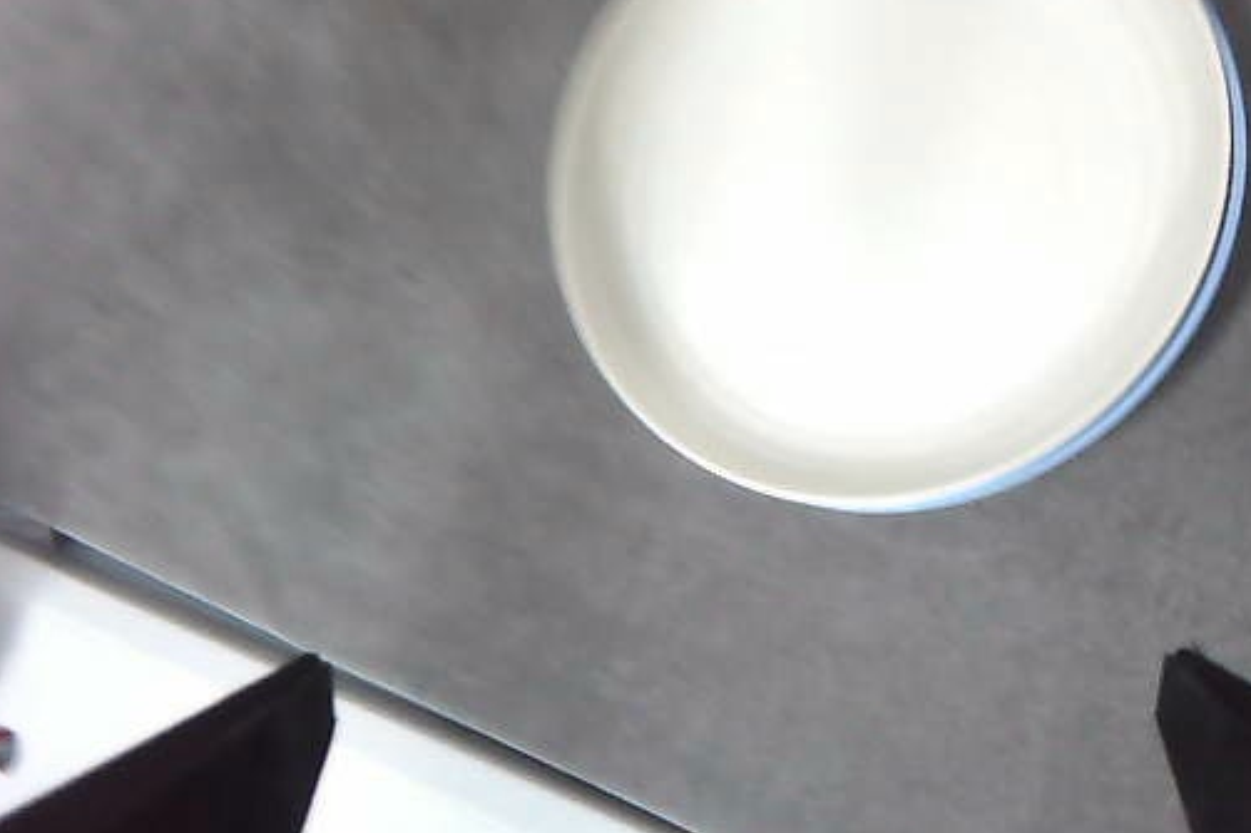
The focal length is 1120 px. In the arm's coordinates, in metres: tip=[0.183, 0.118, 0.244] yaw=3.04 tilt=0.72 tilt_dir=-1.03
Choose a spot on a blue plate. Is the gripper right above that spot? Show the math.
Blue plate: pixel (1239, 145)
Spot straight below the gripper: (1110, 655)
Gap right in the image ≈ 0.044 m
Gap up in the image ≈ 0.136 m
Image right, in the arm's axes = (cos(yaw), sin(yaw)) = (cos(3.04), sin(3.04)) = (-0.995, 0.101)
Image up, in the arm's axes = (-sin(yaw), cos(yaw)) = (-0.101, -0.995)
Move = gap right × image right + gap up × image up = 0.044 × (-0.995, 0.101) + 0.136 × (-0.101, -0.995) = (-0.058, -0.131) m
Goal = tip + move = (0.183, 0.118) + (-0.058, -0.131) = (0.125, -0.013) m
Distance to move = √((-0.058)² + (-0.131)²) = 0.143 m
Lined up (within 0.02 m)? 0.143 ≥ 0.02, so no
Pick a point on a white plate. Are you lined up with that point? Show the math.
White plate: pixel (889, 162)
Spot straight below the gripper: (1110, 655)
Gap right in the image ≈ -0.057 m
Gap up in the image ≈ 0.152 m
Image right, in the arm's axes = (cos(yaw), sin(yaw)) = (cos(3.04), sin(3.04)) = (-0.995, 0.101)
Image up, in the arm's axes = (-sin(yaw), cos(yaw)) = (-0.101, -0.995)
Move = gap right × image right + gap up × image up = -0.057 × (-0.995, 0.101) + 0.152 × (-0.101, -0.995) = (0.041, -0.157) m
Goal = tip + move = (0.183, 0.118) + (0.041, -0.157) = (0.224, -0.039) m
Distance to move = √(0.041² + (-0.157)²) = 0.162 m
Lined up (within 0.02 m)? 0.162 ≥ 0.02, so no
